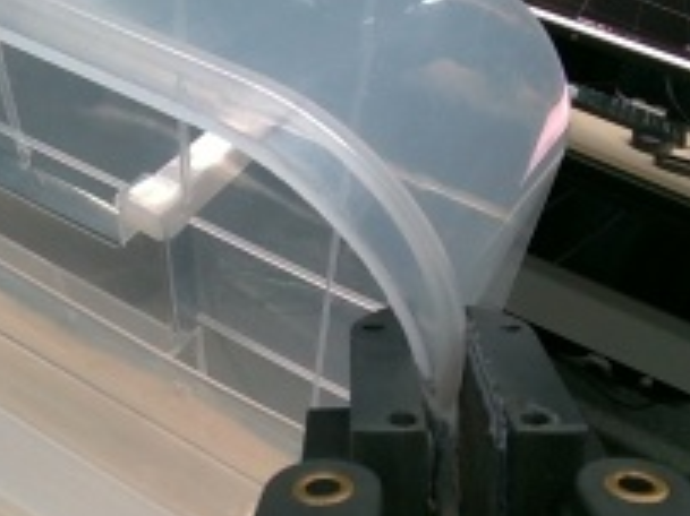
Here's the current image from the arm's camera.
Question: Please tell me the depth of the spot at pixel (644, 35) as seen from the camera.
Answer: Approx. 1.43 meters.

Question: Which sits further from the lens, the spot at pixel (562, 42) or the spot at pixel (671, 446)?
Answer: The spot at pixel (671, 446).

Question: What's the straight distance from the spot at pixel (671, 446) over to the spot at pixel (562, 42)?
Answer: Approx. 1.02 meters.

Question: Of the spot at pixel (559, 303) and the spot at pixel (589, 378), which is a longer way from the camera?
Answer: The spot at pixel (589, 378).

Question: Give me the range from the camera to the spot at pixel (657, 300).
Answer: Approx. 1.79 meters.

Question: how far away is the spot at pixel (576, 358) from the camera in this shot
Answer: Approx. 2.03 meters.

